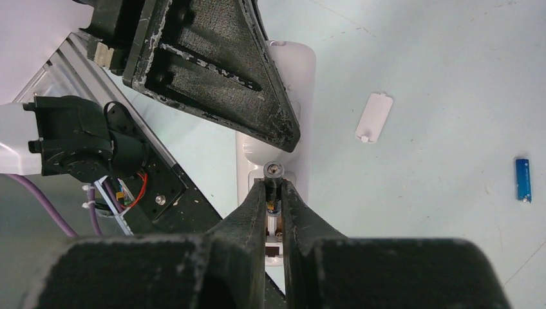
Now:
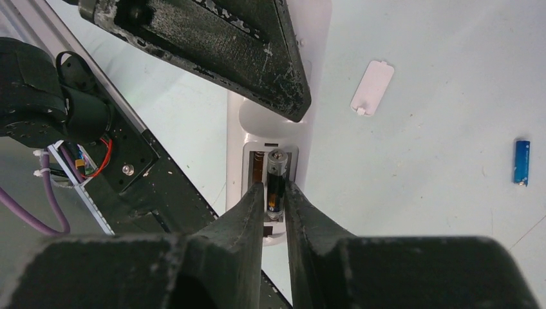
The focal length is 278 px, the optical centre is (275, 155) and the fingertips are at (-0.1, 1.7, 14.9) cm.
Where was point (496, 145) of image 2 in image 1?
[496, 164]
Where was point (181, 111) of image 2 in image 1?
[206, 146]
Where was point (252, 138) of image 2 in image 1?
[255, 167]
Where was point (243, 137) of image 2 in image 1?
[248, 166]
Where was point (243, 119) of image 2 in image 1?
[247, 152]
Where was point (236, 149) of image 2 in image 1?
[243, 177]
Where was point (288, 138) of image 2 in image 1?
[287, 165]
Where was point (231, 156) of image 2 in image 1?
[240, 183]
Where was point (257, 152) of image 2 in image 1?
[263, 177]
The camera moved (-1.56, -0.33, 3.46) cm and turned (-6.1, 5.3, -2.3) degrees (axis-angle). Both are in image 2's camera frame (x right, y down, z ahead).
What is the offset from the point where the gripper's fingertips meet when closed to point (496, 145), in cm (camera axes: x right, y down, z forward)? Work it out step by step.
In image 1: (496, 164)
Lens distortion: small
With the camera's turn undone = (496, 164) rotated by (6.1, -5.3, 2.3) degrees = (457, 143)
Disparity in x = 457 - 496 = -39 px
Pixels from centre = 457 - 275 = 182 px
Depth = (focal length * move right - pixels from centre * move ahead) / disparity = (278 * (-1.56) - 182 * 3.46) / (-39) = (-433.68 - 629.72) / (-39) = -1063.4 / (-39) = 27.3 cm
Right of the camera ~ 22.0 cm
Down from the camera ~ -1.0 cm
From the fingertips = (right, down, depth) - fingertips = (22.0, -1.0, 27.3) - (-0.1, 1.7, 14.9) = (22.1, -2.7, 12.4) cm
Between the fingers? no
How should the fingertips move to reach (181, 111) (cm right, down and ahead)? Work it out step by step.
In image 1: (206, 146)
Lens distortion: small
With the camera's turn undone = (206, 146) rotated by (6.1, -5.3, 2.3) degrees = (178, 112)
Disparity in x = 178 - 181 = -3 px, too small to triangulate
Depth by eye ~ 35.0 cm
Right of the camera ~ -11.8 cm
Down from the camera ~ -5.7 cm
From the fingertips = (right, down, depth) - fingertips = (-11.8, -5.7, 35.0) - (-0.1, 1.7, 14.9) = (-11.7, -7.4, 20.1) cm
Between the fingers? no
